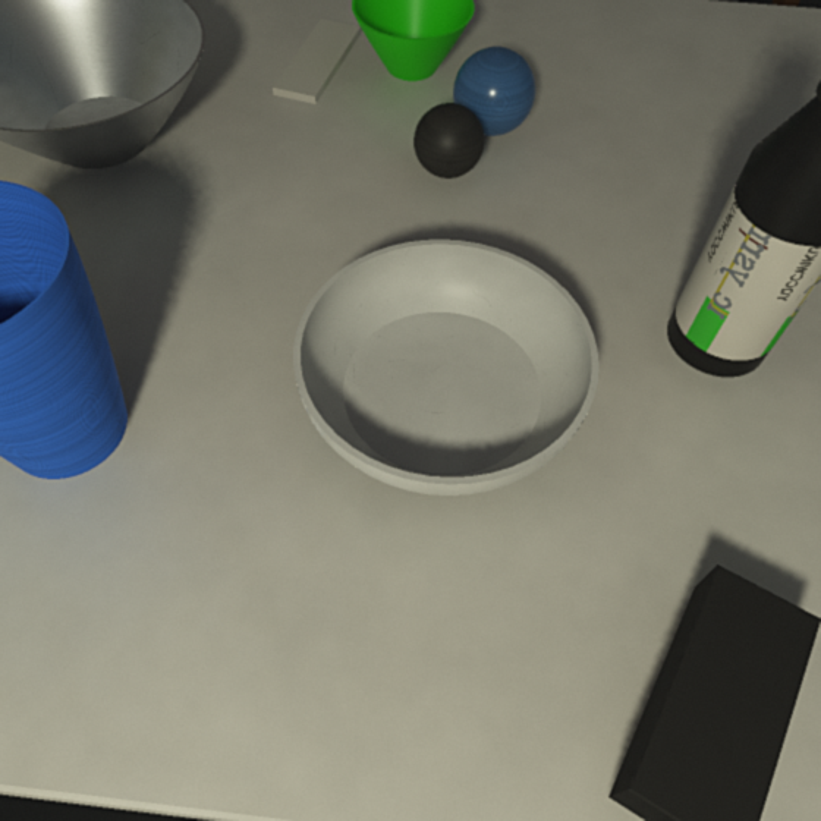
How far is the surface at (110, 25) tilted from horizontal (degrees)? 53
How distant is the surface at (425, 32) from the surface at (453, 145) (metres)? 0.152
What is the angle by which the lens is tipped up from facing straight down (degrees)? 33
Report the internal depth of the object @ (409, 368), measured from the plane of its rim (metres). 0.032
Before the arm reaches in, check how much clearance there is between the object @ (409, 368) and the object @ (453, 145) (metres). 0.081
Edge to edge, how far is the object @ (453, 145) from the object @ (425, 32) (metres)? 0.054
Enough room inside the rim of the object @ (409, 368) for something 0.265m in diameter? No.
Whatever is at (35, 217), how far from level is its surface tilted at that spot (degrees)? 86
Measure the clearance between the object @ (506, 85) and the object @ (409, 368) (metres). 0.122
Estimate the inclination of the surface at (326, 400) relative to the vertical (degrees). 42
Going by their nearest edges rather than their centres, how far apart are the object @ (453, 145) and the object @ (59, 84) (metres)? 0.128
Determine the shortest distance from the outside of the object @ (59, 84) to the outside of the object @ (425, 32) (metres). 0.098
